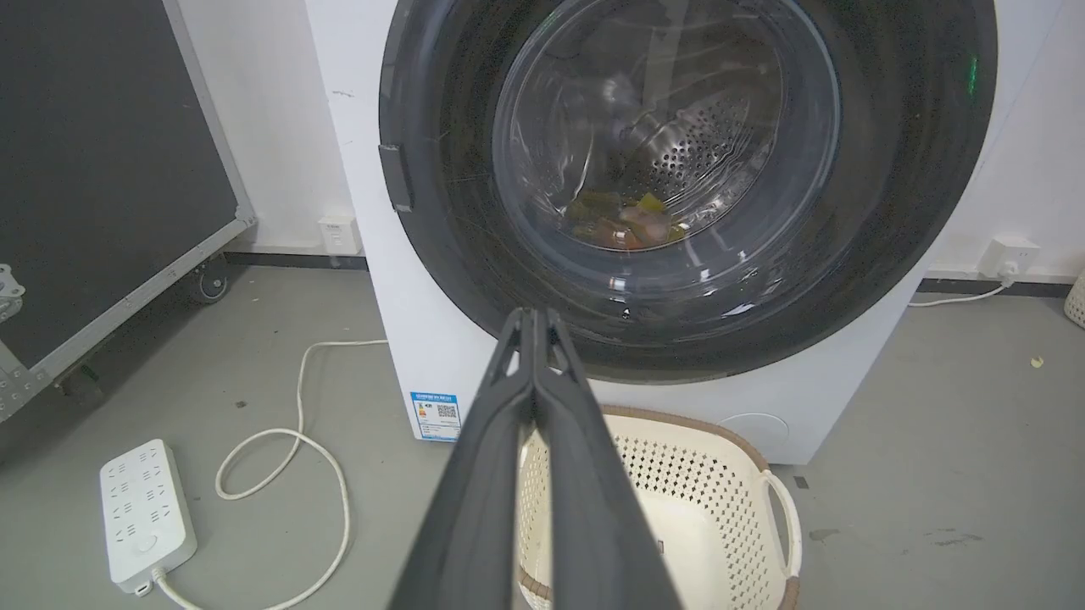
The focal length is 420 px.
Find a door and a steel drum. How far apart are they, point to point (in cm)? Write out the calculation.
Door: at (441, 221), depth ≈ 40.8 cm
Steel drum: at (687, 152), depth ≈ 41.3 cm
Gap across the image ≈ 25.5 cm
Depth gap = 41.3 - 40.8 = 0.5 cm
Straight-line distance = √(gap across the image² + depth gap²) = √(25.5² + 0.5²) = 25.5 cm
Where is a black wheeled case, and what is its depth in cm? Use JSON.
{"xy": [102, 170], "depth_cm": 71.5}
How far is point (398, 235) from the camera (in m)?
0.451
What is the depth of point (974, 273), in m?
0.980
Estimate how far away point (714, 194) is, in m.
0.430
